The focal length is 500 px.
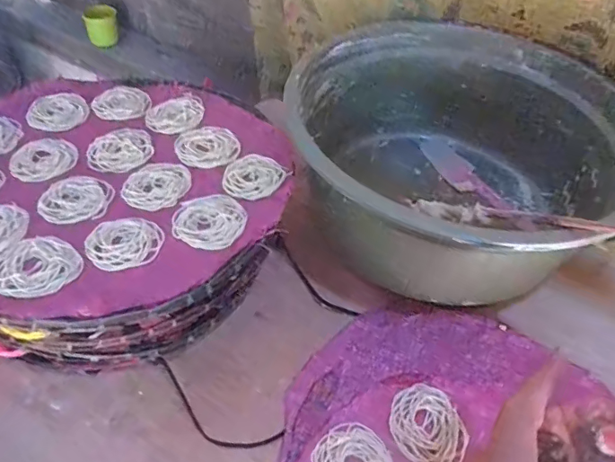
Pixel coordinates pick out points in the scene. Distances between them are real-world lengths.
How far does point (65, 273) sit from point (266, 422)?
24.0cm

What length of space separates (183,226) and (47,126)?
26.9 cm

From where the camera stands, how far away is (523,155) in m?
0.773

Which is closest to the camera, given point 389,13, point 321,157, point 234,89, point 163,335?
point 163,335

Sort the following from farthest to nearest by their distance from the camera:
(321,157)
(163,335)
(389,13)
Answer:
(389,13), (321,157), (163,335)

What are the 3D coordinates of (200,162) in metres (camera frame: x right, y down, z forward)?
(-0.125, -0.080, 0.583)

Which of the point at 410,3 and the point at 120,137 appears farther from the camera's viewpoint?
the point at 410,3

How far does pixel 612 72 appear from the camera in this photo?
673mm

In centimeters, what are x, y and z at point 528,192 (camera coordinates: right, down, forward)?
(32.4, -5.6, 75.2)

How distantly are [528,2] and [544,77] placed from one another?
0.342 ft

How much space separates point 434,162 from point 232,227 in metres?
0.403

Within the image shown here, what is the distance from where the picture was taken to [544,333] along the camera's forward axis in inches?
23.15

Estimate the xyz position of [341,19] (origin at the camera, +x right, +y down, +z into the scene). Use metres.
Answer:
(0.054, -0.336, 0.804)

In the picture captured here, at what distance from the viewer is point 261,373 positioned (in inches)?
20.85

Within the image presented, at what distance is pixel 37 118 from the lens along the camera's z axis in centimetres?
61.4

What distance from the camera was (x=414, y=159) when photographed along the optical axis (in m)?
0.794

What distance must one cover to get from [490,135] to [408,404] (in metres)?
0.477

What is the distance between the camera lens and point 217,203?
1.772 ft

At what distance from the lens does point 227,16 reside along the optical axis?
1109mm

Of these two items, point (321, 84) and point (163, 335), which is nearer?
point (163, 335)

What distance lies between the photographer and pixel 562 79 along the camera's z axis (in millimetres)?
702

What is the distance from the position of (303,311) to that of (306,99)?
10.64 inches
